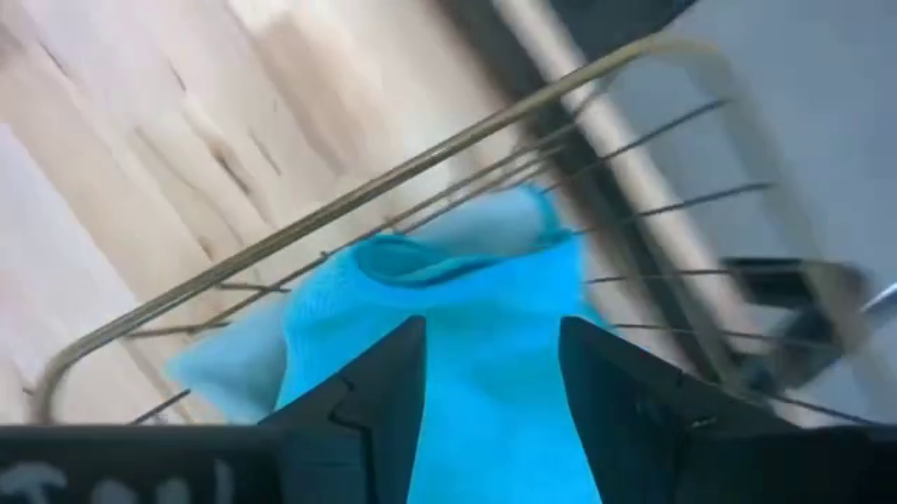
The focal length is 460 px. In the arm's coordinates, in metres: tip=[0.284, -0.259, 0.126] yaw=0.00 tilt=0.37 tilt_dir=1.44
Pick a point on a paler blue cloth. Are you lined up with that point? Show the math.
Paler blue cloth: pixel (226, 377)
Where the gripper would land: (457, 290)
Error right in the picture: about -0.090 m
Error up in the picture: about -0.027 m
Picture right, in the arm's axes = (cos(yaw), sin(yaw)) = (cos(0.00), sin(0.00)) = (1.000, 0.000)
Picture up, in the arm's axes = (-sin(yaw), cos(yaw)) = (0.000, 1.000)
Move = error right * picture right + error up * picture up = -0.090 * (1.000, 0.000) + (-0.027) * (0.000, 1.000) = (-0.090, -0.027) m
New position = tip + move = (0.284, -0.259) + (-0.090, -0.027) = (0.194, -0.286) m
Distance to move = sqrt((-0.090)^2 + (-0.027)^2) = 0.094 m
Lined up (within 0.02 m)? 0.094 >= 0.02, so no
